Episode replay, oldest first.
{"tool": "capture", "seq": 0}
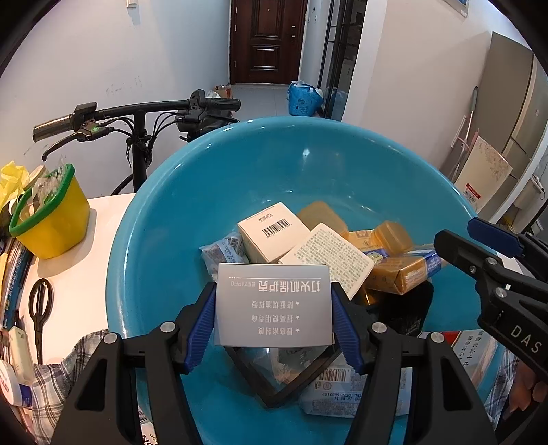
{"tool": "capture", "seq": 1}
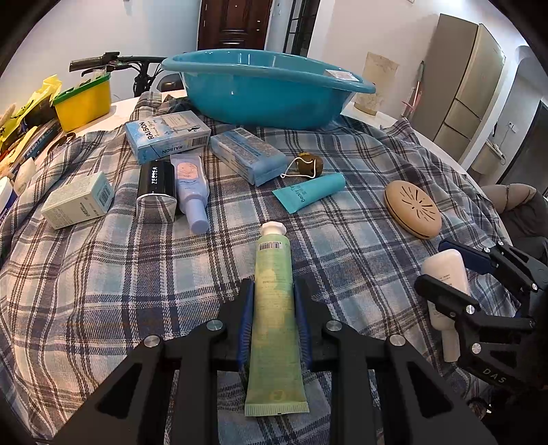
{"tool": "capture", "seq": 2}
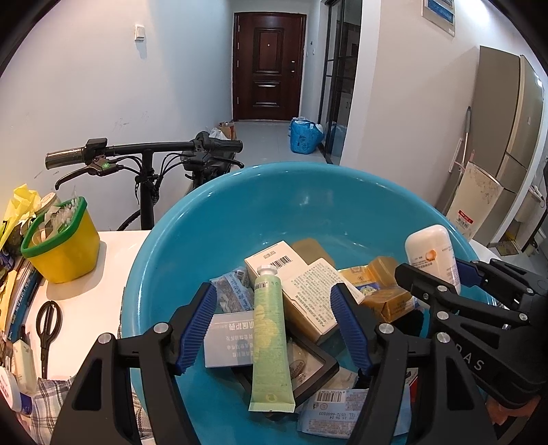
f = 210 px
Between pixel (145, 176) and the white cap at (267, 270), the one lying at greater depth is pixel (145, 176).
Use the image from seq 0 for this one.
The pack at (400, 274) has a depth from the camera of 135 millimeters.
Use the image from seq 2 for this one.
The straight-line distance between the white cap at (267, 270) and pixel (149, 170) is 378 millimeters.
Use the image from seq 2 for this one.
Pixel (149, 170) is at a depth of 389 millimeters.
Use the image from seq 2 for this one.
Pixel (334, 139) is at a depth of 2146 millimeters.
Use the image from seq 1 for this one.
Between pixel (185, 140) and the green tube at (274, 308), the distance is 189 millimeters.
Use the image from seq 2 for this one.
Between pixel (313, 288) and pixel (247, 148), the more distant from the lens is pixel (247, 148).
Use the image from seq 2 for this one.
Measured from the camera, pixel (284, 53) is 2602 millimeters away.
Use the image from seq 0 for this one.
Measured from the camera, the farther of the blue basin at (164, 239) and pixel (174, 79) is pixel (174, 79).
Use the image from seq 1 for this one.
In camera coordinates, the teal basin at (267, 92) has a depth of 195 millimeters.
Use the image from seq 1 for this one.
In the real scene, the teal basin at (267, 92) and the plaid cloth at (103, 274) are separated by 227 millimeters, point to point.
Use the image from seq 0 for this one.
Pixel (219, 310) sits 102 millimeters from the camera.
